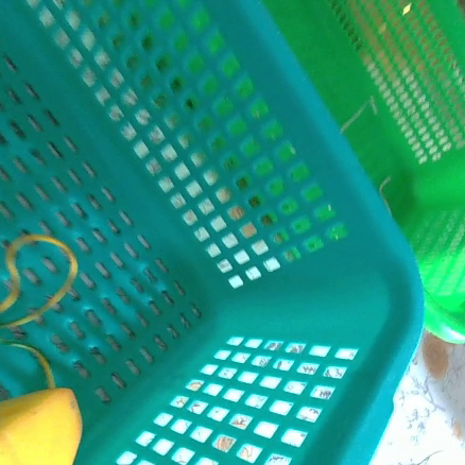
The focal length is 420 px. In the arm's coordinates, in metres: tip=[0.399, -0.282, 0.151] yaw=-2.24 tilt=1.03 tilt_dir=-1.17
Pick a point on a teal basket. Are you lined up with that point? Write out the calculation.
Teal basket: at (234, 333)
Where the gripper would land if it went straight down: (108, 419)
Offset right in the image ≈ 0.056 m
Offset up in the image ≈ 0.044 m
Image right, in the arm's axes = (cos(yaw), sin(yaw)) = (cos(-2.24), sin(-2.24)) = (-0.620, -0.784)
Image up, in the arm's axes = (-sin(yaw), cos(yaw)) = (0.784, -0.620)
Move = offset right * image right + offset up * image up = 0.056 * (-0.620, -0.784) + 0.044 * (0.784, -0.620) = (0.000, -0.071) m
Goal = tip + move = (0.399, -0.282) + (0.000, -0.071) = (0.399, -0.353) m
Distance to move = sqrt(0.000^2 + (-0.071)^2) = 0.071 m
Lined up (within 0.02 m)? 0.071 >= 0.02, so no
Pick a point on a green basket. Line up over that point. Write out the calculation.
Green basket: at (398, 69)
Where the gripper would land if it went straight down: (108, 419)
Offset right in the image ≈ 0.200 m
Offset up in the image ≈ 0.300 m
Image right, in the arm's axes = (cos(yaw), sin(yaw)) = (cos(-2.24), sin(-2.24)) = (-0.620, -0.784)
Image up, in the arm's axes = (-sin(yaw), cos(yaw)) = (0.784, -0.620)
Move = offset right * image right + offset up * image up = 0.200 * (-0.620, -0.784) + 0.300 * (0.784, -0.620) = (0.111, -0.343) m
Goal = tip + move = (0.399, -0.282) + (0.111, -0.343) = (0.510, -0.625) m
Distance to move = sqrt(0.111^2 + (-0.343)^2) = 0.361 m
Already lined up (within 0.02 m)? 0.361 >= 0.02, so no
